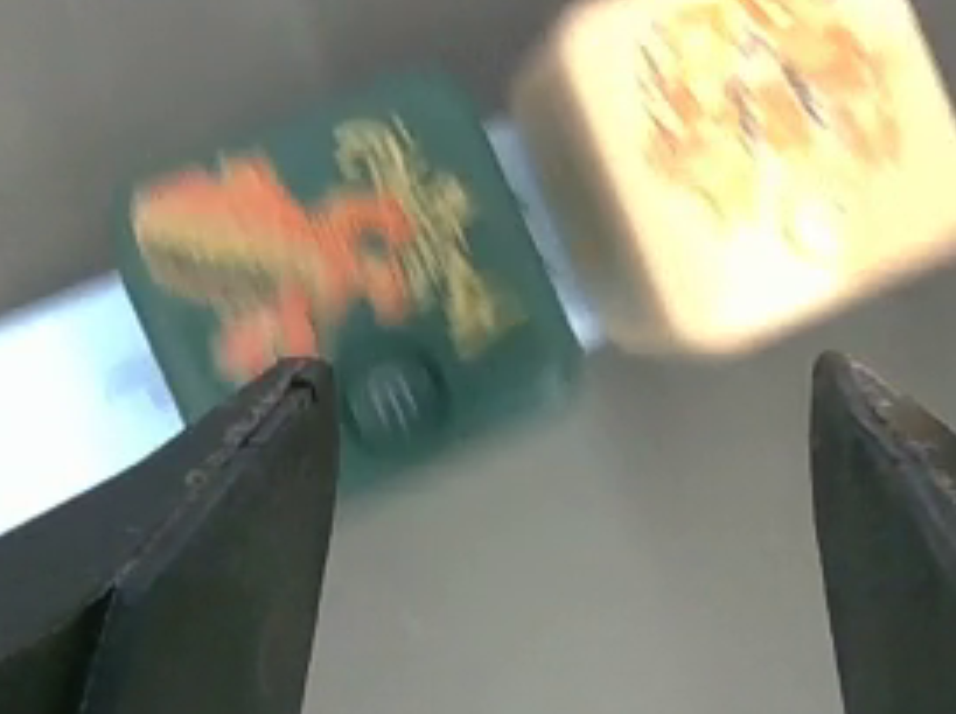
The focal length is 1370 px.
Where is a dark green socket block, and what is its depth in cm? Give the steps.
Location: (351, 232)
Edge pixels: (162, 370), (519, 216)
Apparent span = √((519 − 162)² + (370 − 216)²) = 389 px
True span ≈ 5.5 cm
Depth = focal length × true span / apparent span = 1370 × 5.5 / 389 = 19.4 cm
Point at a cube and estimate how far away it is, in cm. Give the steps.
Location: (740, 127)
Edge pixels: (556, 216), (933, 64)
Apparent span = √((933 − 556)² + (216 − 64)²) = 406 px
True span ≈ 6.4 cm
Depth = focal length × true span / apparent span = 1370 × 6.4 / 406 = 21.6 cm
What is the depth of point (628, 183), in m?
0.20
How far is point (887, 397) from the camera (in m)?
0.13
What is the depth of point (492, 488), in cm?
28.1
